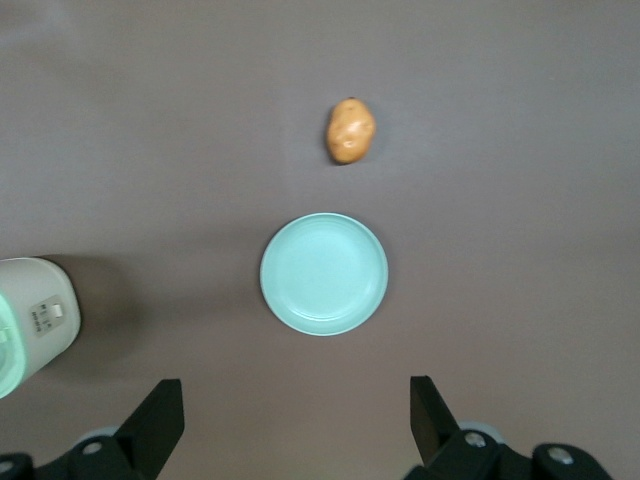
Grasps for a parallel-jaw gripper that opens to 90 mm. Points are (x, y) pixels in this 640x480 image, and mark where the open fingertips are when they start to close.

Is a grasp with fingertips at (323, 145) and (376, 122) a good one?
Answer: Yes

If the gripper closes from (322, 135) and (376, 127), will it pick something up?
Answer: Yes

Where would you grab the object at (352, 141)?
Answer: [[322, 122], [376, 143]]

